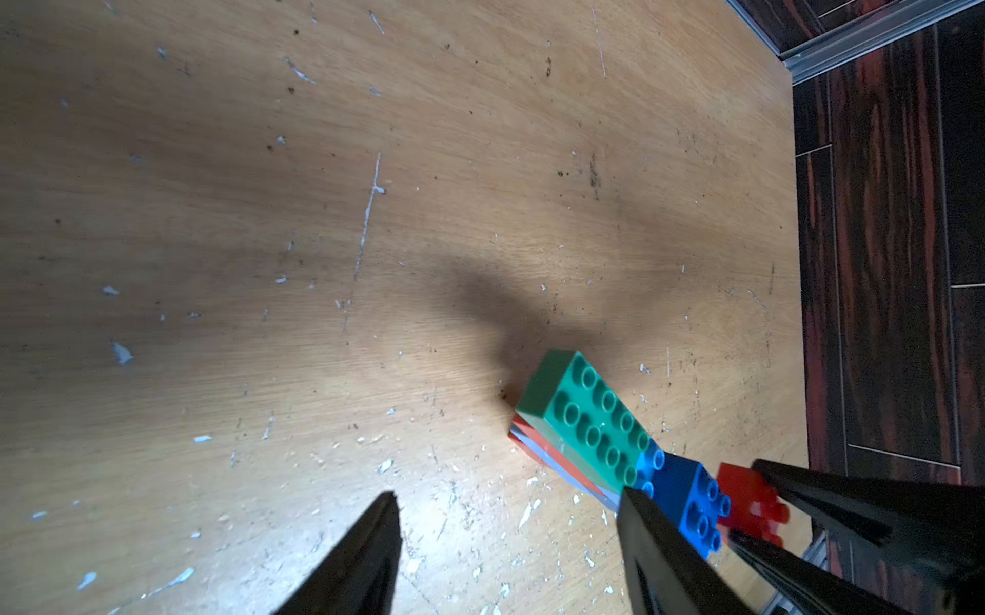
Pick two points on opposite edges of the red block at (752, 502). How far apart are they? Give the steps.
Real span ≈ 2.8 cm
Opposite edges: (742, 530), (762, 476)
Span in pixels = √((762 − 742)² + (530 − 476)²) = 58 px
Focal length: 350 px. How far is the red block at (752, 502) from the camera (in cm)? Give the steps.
Distance from the camera = focal length × real span / span in pixels = 350 × 2.8 / 58 = 16.9 cm
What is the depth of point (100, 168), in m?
0.119
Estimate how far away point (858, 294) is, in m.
0.536
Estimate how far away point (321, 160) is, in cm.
15.9
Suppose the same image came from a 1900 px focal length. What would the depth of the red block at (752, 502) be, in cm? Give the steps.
Distance from the camera = focal length × real span / span in pixels = 1900 × 2.8 / 58 = 91.7 cm
